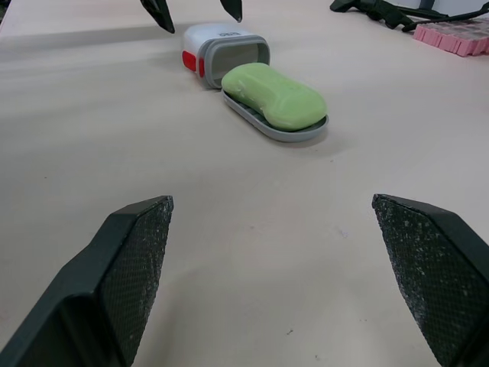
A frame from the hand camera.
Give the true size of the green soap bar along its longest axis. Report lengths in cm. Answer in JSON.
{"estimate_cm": 7.9}
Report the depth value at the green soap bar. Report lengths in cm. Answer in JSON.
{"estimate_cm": 20.4}
